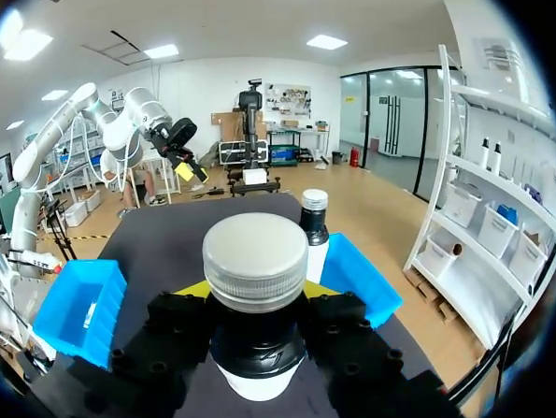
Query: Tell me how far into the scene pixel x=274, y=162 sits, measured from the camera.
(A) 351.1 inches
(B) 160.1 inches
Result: B
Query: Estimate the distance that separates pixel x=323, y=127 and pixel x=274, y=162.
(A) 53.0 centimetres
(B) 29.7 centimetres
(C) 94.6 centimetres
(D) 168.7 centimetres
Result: D
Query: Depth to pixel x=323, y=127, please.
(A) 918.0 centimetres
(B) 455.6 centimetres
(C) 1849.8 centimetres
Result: B
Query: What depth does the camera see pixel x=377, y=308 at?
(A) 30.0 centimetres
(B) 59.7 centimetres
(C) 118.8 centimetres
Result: A
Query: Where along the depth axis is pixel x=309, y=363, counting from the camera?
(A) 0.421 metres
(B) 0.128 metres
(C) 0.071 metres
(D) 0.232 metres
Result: D
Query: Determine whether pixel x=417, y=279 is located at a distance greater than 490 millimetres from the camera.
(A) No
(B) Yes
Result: B
